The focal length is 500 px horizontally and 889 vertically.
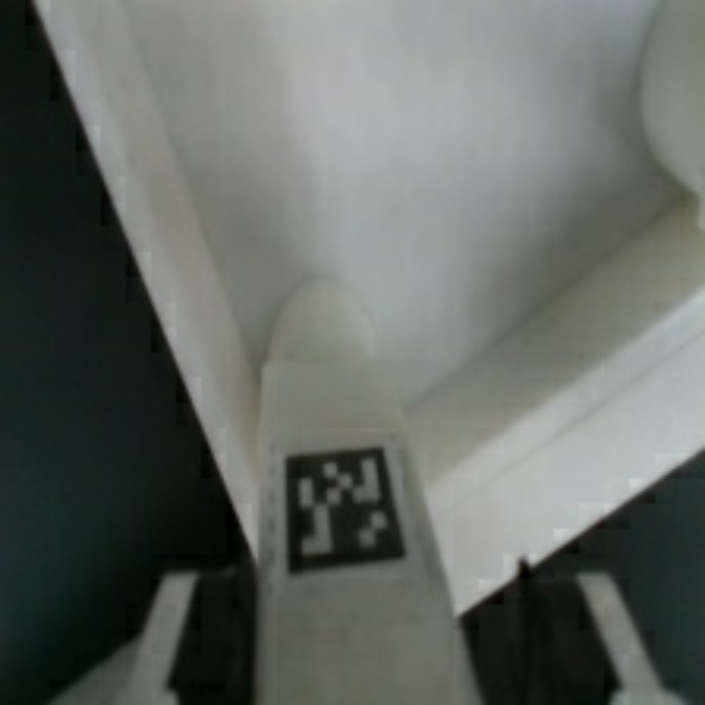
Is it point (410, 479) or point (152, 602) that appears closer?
point (410, 479)

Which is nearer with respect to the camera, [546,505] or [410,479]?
[410,479]

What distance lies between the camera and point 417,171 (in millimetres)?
139

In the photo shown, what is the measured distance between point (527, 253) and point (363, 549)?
9.3 centimetres

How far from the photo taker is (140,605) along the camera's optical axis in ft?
0.563

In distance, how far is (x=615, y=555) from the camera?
0.578 ft

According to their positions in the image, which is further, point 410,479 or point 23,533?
point 23,533

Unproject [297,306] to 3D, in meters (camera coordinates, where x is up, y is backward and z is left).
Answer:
(0.006, -0.138, 0.017)

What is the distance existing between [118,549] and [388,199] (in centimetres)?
11.0

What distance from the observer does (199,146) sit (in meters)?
0.134

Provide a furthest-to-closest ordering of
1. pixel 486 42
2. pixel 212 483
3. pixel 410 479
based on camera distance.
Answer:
1. pixel 212 483
2. pixel 486 42
3. pixel 410 479

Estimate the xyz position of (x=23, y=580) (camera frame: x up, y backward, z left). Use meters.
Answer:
(-0.044, -0.167, 0.112)

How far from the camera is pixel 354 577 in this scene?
0.234 feet

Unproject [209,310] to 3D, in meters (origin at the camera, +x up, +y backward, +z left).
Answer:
(0.006, -0.132, 0.039)

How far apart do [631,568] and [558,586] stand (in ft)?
0.401

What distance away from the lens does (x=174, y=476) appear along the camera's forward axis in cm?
16.0

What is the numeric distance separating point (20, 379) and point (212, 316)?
0.065m

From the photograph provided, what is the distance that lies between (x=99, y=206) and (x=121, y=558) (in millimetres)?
68

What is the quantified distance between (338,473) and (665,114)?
10.5cm

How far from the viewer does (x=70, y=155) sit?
135 mm

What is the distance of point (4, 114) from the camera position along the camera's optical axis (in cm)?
13.1

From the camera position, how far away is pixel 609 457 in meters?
0.133

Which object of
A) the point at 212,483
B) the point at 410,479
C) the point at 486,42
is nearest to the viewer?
the point at 410,479
